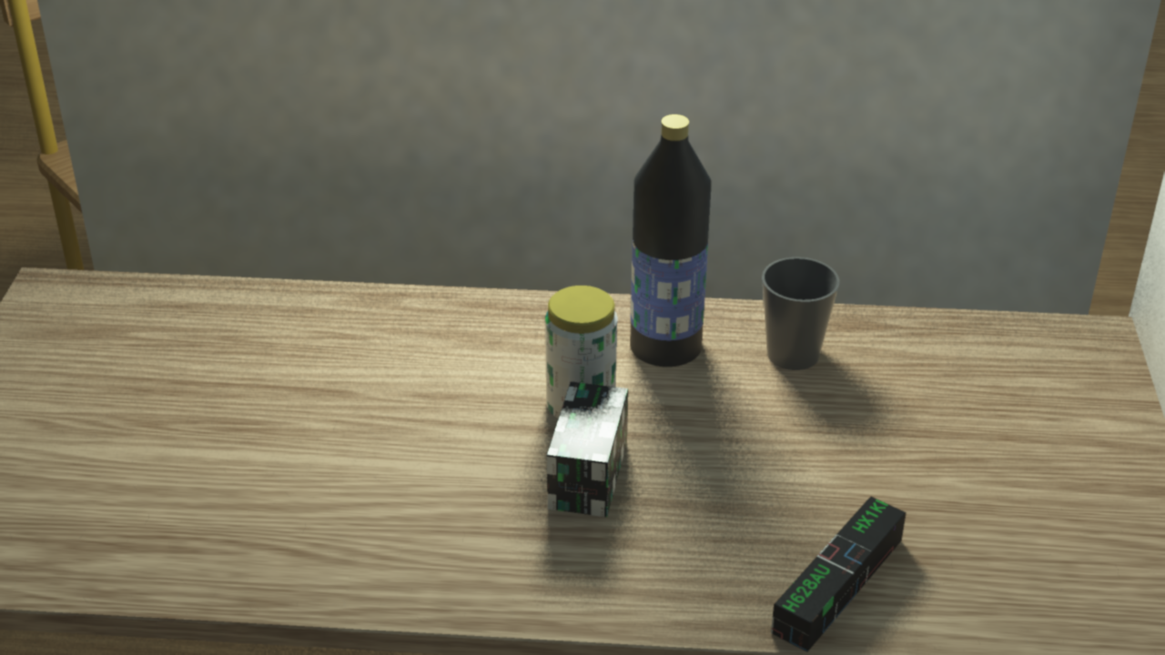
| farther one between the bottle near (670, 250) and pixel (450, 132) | Pixel (450, 132) |
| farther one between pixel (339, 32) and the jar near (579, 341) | Pixel (339, 32) |
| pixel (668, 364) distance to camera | 1.98 m |
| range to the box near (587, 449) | 1.74 m |
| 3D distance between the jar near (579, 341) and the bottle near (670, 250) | 0.16 m |
